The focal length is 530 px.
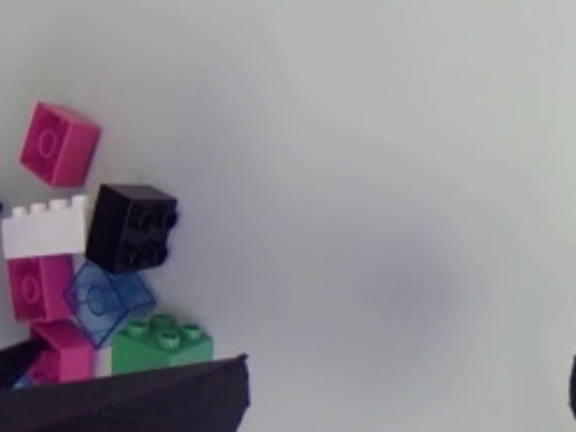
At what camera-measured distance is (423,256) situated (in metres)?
0.184

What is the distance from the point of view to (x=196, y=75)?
0.731 feet

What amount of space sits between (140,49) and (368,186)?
12.9cm

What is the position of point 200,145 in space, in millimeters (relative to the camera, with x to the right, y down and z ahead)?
(-38, -30, 221)

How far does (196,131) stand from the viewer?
0.730 feet

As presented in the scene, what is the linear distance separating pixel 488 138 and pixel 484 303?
0.192 ft

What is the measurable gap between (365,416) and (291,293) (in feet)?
0.184

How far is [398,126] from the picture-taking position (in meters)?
0.187

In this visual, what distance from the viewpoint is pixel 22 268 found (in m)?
0.240

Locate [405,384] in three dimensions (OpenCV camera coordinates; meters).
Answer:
(0.042, 0.063, 0.188)

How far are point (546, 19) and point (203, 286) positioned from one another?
0.172 m

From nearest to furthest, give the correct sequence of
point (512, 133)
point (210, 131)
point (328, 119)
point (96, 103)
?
point (512, 133), point (328, 119), point (210, 131), point (96, 103)

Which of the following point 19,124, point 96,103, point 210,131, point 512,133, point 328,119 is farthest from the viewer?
point 19,124

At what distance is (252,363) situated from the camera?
0.214 metres

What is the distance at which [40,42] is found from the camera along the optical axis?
0.884 ft

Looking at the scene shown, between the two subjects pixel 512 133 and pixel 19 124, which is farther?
pixel 19 124

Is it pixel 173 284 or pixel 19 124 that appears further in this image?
pixel 19 124

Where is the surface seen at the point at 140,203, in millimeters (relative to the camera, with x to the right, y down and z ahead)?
(-60, -5, 207)

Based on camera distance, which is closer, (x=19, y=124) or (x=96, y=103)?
(x=96, y=103)

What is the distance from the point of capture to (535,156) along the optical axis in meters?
0.167

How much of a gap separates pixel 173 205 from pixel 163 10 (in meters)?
0.091

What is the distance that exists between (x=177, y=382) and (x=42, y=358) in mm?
182

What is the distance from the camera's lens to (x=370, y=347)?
0.193 m
